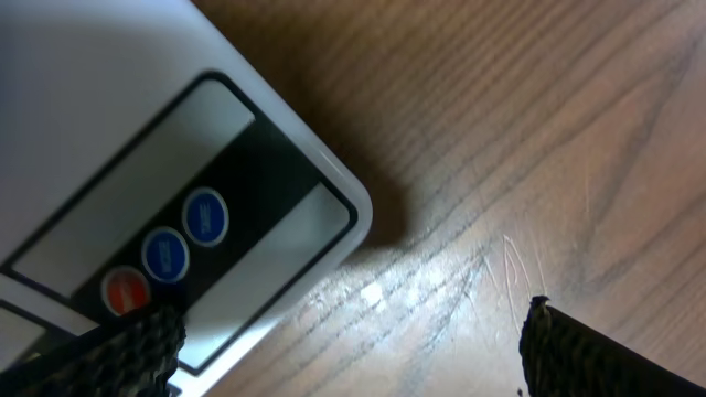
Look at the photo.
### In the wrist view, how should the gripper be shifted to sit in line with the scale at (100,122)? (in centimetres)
5.5 centimeters to the left and 5.3 centimeters up

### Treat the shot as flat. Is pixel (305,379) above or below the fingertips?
below

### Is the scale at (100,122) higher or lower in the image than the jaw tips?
higher

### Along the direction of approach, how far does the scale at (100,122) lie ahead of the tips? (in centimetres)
0.7 centimeters

